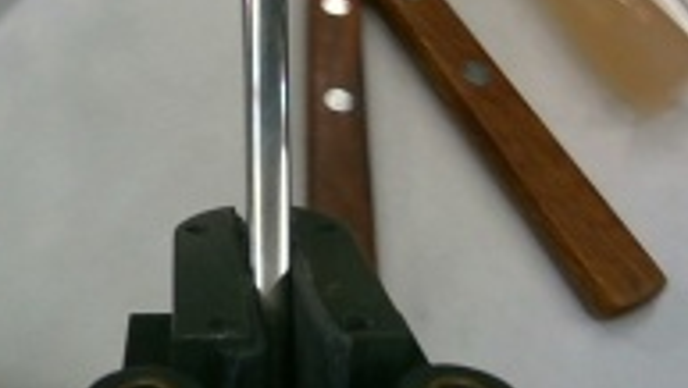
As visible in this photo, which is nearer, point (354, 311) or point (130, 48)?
point (354, 311)

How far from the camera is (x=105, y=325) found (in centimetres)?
16.6

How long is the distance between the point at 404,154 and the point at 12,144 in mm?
96

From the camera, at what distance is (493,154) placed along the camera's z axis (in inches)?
7.27

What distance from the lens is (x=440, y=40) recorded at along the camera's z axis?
7.54 inches

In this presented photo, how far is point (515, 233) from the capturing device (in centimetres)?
18.7

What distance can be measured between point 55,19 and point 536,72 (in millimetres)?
123

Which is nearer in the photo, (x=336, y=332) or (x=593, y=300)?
(x=336, y=332)

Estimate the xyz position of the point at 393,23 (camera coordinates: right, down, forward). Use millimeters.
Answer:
(11, -42, 196)

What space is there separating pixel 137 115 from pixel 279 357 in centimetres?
11.9

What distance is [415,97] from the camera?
198mm

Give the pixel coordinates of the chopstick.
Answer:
(262, 5)

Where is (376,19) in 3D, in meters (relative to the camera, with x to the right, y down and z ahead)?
(0.007, -0.045, 0.204)

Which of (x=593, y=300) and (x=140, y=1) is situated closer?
(x=593, y=300)

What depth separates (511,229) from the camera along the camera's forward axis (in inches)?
7.36

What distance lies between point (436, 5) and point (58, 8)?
0.318ft

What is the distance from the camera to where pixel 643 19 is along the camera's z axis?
0.629 ft

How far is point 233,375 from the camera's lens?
7.3cm
